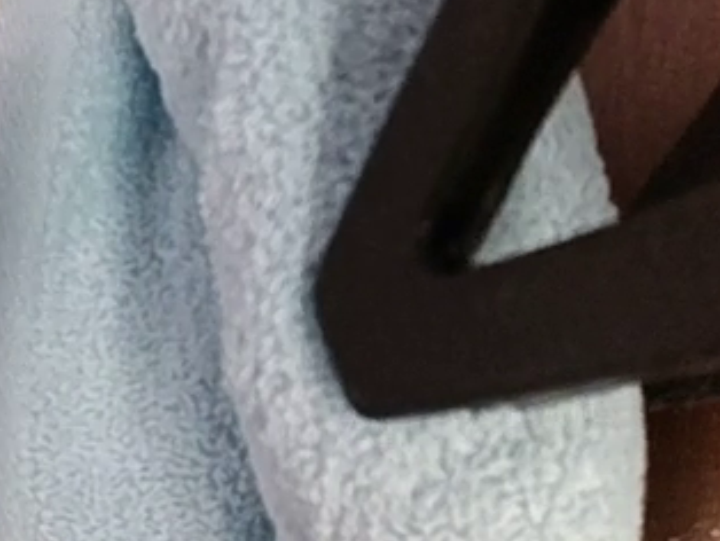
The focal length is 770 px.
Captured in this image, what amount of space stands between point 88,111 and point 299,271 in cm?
6.4

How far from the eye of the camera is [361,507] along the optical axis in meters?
0.071

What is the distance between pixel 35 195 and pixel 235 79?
54mm

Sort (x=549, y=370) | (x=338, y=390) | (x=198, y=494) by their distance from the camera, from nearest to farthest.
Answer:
(x=549, y=370) → (x=338, y=390) → (x=198, y=494)

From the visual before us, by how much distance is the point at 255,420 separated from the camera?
0.077 metres

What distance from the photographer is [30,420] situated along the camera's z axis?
0.365ft

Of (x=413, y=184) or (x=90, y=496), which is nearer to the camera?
(x=413, y=184)

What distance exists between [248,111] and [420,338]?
1.32 inches

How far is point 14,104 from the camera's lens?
4.81 inches

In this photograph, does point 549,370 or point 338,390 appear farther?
point 338,390

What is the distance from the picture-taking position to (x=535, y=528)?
6.7cm

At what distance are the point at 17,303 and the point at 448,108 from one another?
0.278ft

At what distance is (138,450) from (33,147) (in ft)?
0.171

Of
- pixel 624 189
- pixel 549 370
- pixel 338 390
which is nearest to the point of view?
pixel 549 370

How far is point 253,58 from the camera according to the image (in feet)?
0.269

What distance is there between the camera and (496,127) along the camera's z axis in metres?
0.060

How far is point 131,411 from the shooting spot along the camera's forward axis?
0.365 feet

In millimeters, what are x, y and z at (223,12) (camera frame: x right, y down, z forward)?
(-16, -29, 85)

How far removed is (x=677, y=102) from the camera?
13.6 centimetres

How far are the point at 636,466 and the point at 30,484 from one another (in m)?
0.087

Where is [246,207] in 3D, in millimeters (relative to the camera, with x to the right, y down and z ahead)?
(-12, -6, 80)

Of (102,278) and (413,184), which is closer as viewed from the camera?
(413,184)

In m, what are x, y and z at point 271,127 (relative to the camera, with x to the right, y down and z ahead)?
(-0.009, -0.015, 0.081)
